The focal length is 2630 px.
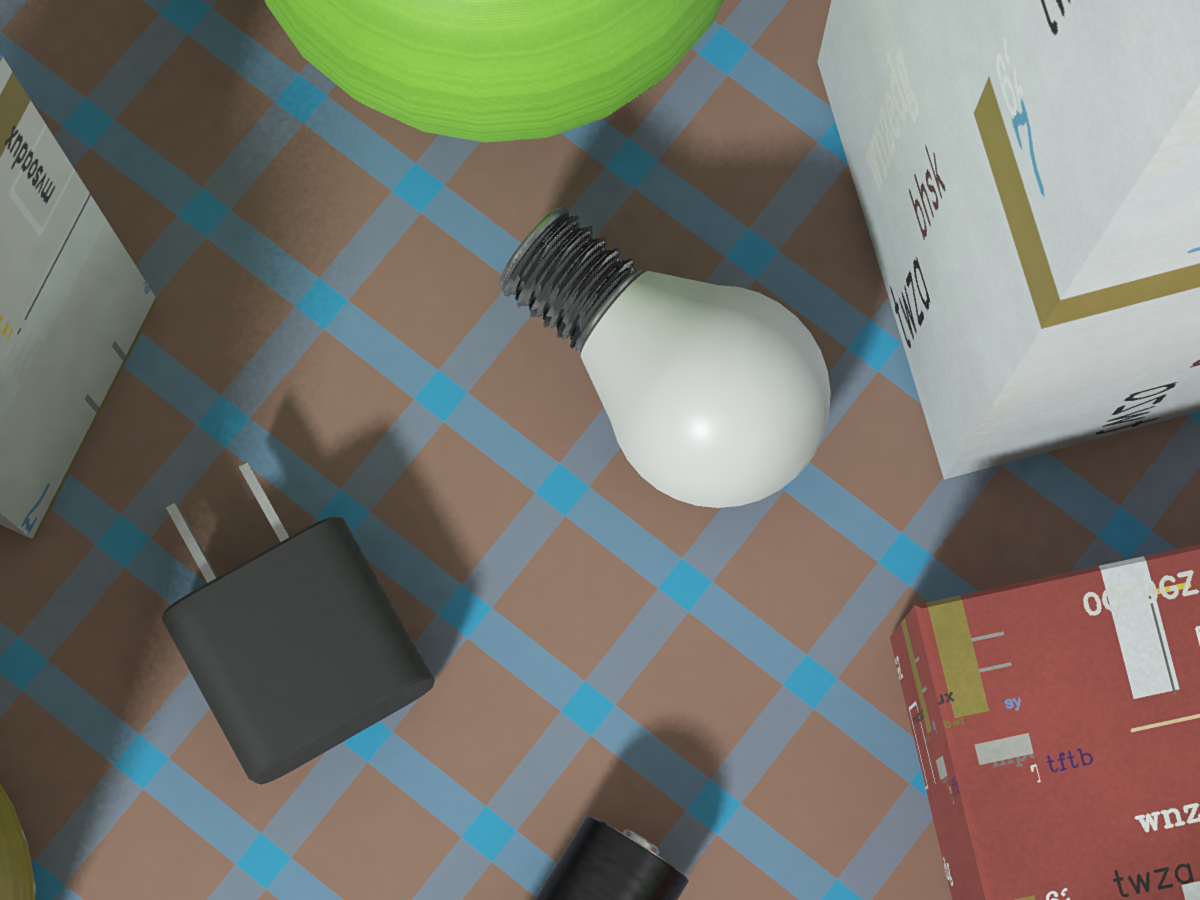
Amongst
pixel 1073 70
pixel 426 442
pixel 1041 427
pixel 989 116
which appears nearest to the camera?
pixel 1073 70

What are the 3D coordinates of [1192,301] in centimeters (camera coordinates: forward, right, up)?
(33.1, 7.5, 1.9)

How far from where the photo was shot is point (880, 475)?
41.6 centimetres

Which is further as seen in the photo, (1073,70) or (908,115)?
(908,115)

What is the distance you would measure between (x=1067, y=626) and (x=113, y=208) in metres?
0.167

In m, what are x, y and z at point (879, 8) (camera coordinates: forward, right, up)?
(0.369, 0.039, 0.062)

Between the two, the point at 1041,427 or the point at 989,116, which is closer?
the point at 989,116

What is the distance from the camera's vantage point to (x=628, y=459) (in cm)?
40.0

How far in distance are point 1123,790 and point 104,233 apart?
0.166 meters

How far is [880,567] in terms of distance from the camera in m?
0.413

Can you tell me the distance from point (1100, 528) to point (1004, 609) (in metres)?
0.045

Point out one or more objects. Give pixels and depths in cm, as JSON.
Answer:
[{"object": "charger", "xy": [294, 644], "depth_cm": 39.3}]

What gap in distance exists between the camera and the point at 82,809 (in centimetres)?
40.6

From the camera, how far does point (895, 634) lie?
403mm

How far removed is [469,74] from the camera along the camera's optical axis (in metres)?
0.377

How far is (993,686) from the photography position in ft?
1.227

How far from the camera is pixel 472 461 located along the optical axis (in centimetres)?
41.7

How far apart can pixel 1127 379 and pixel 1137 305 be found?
0.162 feet
